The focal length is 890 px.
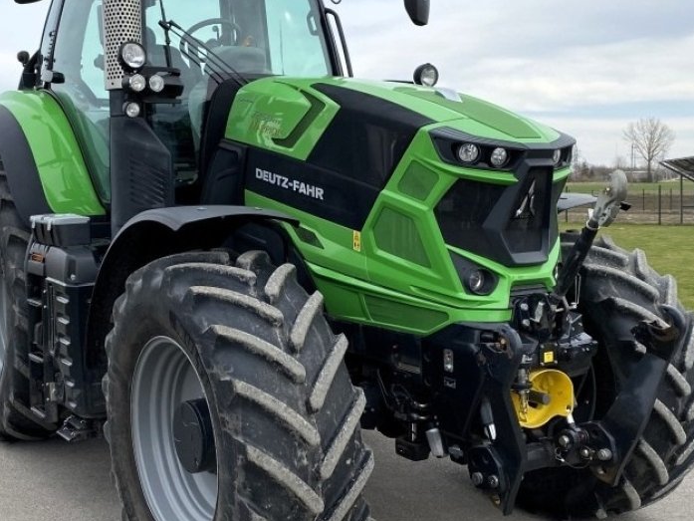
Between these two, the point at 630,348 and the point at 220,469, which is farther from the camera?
the point at 630,348

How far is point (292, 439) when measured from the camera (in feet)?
9.25

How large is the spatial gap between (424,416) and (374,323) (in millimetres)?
424

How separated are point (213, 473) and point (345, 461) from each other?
851mm

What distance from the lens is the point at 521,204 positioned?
11.3 feet

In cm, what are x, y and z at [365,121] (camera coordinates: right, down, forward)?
(8, -56, 355)

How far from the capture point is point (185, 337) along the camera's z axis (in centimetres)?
314

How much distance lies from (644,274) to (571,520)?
124 cm

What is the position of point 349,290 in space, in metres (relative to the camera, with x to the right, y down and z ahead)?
(0.01, 0.12, 3.64)

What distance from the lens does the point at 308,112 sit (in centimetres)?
375

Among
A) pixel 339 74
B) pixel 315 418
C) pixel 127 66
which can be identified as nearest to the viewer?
pixel 315 418

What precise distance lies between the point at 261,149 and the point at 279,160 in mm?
133

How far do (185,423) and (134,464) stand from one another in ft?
1.76

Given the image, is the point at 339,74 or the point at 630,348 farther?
the point at 339,74

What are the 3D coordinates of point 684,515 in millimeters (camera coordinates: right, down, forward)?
(1680, 1269, 4438)

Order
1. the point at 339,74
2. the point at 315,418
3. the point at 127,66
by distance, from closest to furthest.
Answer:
the point at 315,418, the point at 127,66, the point at 339,74

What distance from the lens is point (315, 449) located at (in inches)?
111

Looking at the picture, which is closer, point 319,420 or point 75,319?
point 319,420

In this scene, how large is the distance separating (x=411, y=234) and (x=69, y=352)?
1.78 m

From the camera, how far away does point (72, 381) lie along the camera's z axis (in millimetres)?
4124

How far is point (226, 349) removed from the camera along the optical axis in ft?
9.70

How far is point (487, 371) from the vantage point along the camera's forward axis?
323 cm

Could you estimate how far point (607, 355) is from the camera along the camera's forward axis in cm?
398
